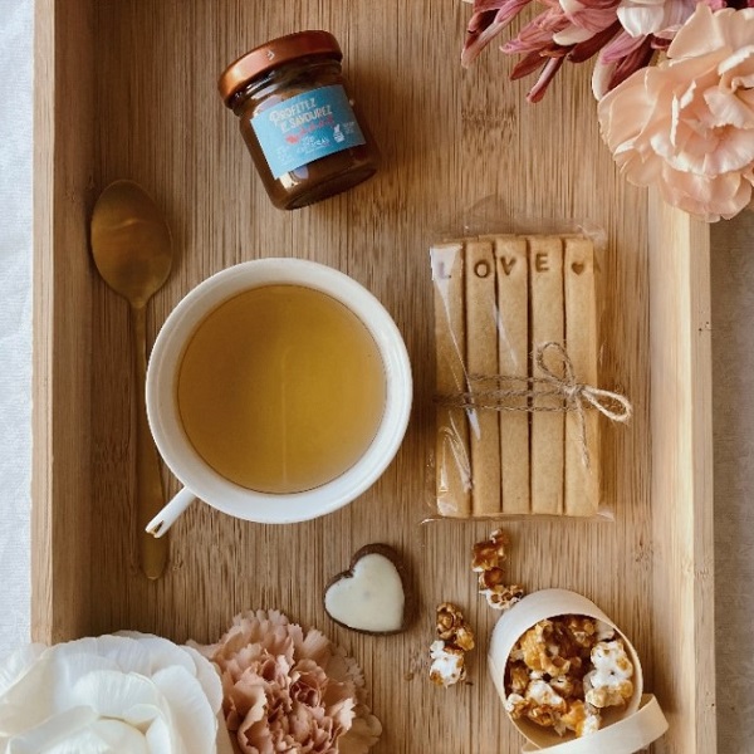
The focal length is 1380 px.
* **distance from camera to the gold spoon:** 46.1 cm.
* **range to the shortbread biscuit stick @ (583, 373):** 44.8 cm.
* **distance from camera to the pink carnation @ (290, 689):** 44.4 cm.
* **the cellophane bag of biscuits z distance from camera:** 45.0 cm.
